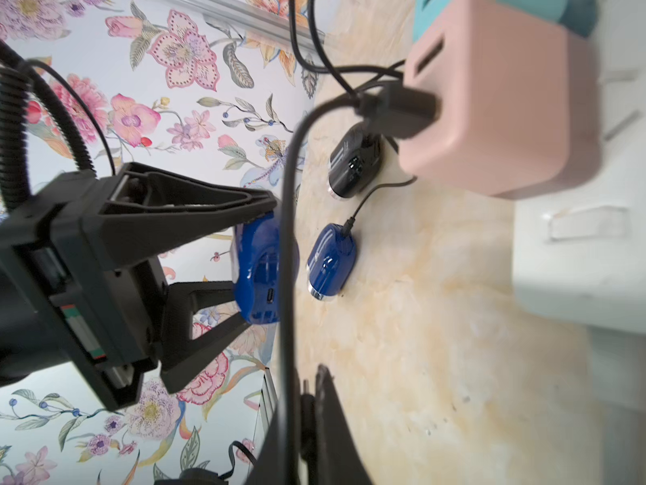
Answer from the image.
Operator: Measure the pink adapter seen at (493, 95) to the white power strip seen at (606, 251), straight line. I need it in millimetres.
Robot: The distance of the pink adapter seen at (493, 95) from the white power strip seen at (606, 251) is about 46 millimetres.
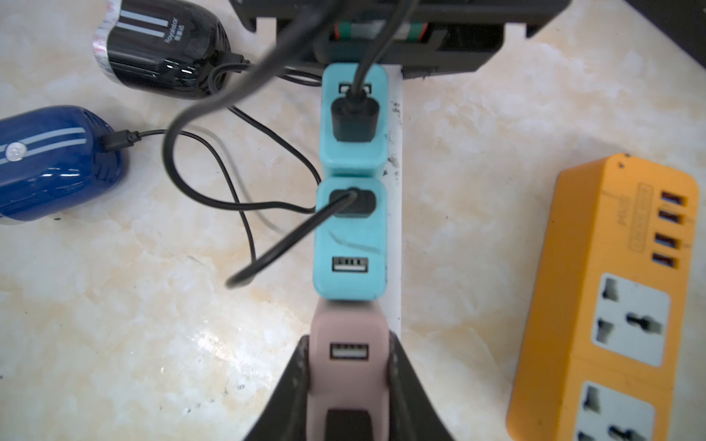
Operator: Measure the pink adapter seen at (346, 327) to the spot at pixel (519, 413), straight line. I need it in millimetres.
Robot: The distance of the pink adapter seen at (346, 327) from the spot at pixel (519, 413) is about 130 millimetres.
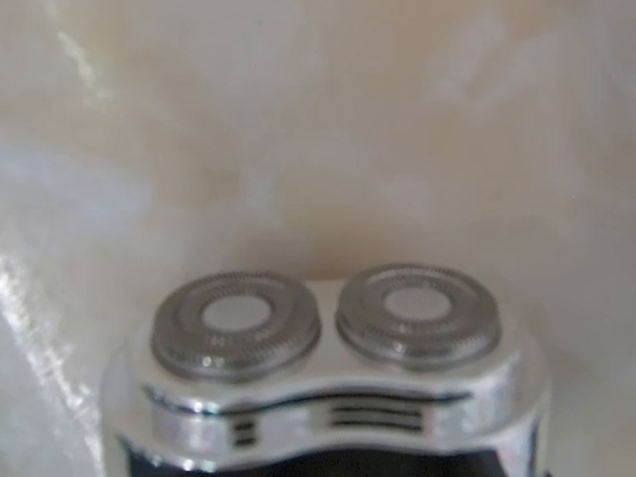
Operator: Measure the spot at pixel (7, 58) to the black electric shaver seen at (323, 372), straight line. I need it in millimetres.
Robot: The distance of the spot at pixel (7, 58) from the black electric shaver seen at (323, 372) is about 58 millimetres.
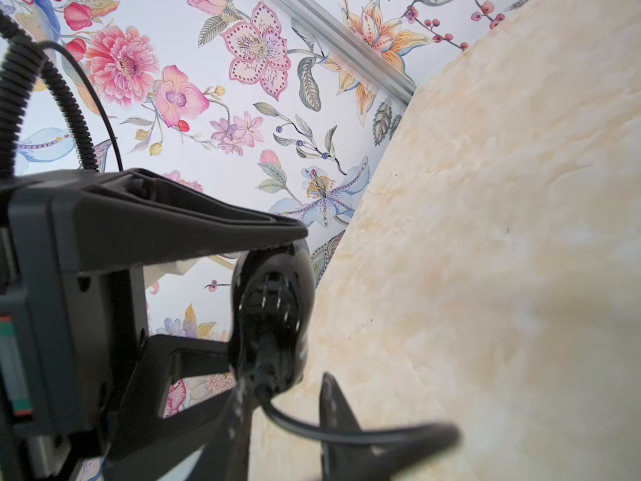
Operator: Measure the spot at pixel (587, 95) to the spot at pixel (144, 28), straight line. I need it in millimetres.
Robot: The distance of the spot at pixel (587, 95) from the spot at pixel (144, 28) is about 608 millimetres.
